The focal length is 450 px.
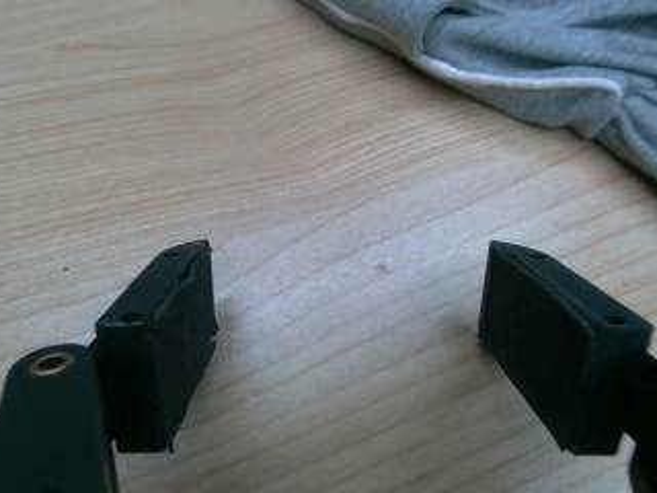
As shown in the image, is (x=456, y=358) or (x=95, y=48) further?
(x=95, y=48)

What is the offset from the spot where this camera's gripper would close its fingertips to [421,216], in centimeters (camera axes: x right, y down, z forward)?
(2.2, -1.6, 1.0)

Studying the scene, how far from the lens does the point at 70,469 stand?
45 mm

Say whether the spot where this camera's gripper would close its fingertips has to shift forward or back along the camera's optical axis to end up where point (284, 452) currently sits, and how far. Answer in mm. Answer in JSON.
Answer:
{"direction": "back", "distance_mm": 20}

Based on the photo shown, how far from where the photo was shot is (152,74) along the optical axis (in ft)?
0.477

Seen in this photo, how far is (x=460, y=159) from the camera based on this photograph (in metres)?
0.135

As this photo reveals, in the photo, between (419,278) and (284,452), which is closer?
(284,452)

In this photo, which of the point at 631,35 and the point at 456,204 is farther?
the point at 631,35

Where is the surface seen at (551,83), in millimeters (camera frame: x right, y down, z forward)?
(64, -47, 131)

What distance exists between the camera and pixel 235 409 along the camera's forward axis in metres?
0.097

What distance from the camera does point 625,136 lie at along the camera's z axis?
132 mm

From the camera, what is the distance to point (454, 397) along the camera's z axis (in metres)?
0.102

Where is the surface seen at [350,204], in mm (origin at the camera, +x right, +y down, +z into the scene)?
(6, -12, 125)

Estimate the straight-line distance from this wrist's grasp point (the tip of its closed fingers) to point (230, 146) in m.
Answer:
0.053

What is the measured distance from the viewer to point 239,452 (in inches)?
3.67

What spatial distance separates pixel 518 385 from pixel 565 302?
2.0 cm

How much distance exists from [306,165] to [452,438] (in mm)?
80

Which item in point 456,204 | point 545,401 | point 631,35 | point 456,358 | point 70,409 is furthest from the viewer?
point 631,35

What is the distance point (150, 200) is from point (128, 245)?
0.049 ft

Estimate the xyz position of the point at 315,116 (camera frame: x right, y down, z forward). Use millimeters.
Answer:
(-4, -41, 140)

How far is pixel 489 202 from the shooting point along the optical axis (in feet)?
0.419

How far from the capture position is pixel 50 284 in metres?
0.108

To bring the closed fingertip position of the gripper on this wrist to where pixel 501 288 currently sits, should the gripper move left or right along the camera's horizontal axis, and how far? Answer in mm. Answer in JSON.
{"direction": "right", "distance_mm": 29}

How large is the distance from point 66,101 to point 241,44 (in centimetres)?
6.1

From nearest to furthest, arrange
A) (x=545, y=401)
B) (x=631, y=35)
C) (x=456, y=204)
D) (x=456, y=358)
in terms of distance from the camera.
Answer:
(x=545, y=401), (x=456, y=358), (x=456, y=204), (x=631, y=35)

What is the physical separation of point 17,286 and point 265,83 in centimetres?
9.4

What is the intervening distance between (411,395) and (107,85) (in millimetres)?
132
